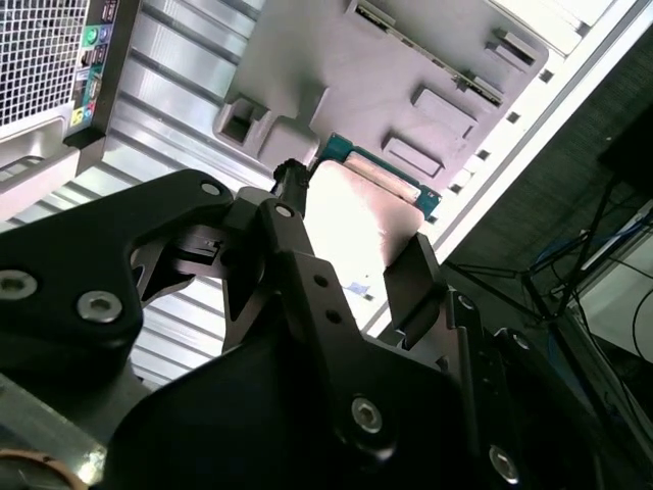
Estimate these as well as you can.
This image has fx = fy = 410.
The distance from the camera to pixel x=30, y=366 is 0.058 meters.
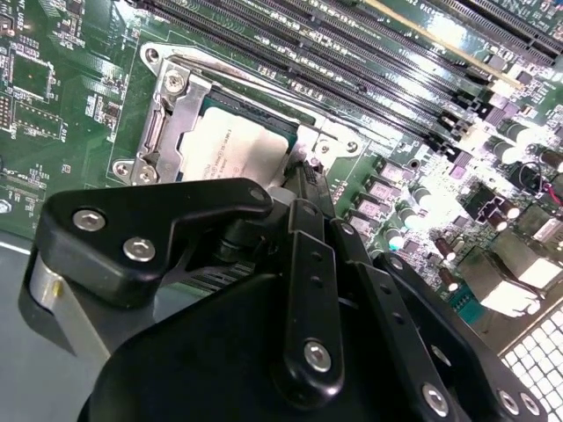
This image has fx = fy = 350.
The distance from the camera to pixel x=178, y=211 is 0.090 meters.
